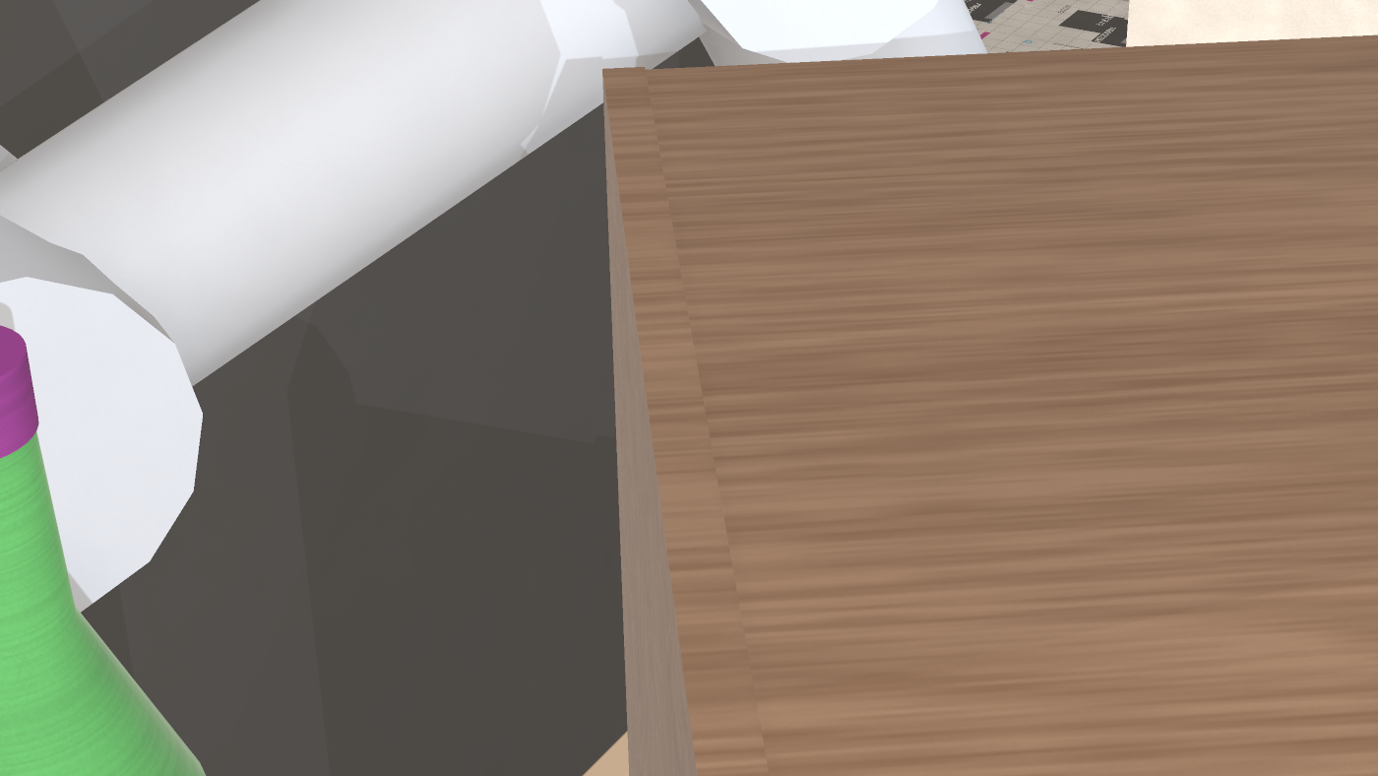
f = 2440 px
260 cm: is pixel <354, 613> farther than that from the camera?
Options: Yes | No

No

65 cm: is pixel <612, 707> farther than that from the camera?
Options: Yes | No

Yes

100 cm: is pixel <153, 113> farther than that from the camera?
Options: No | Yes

No

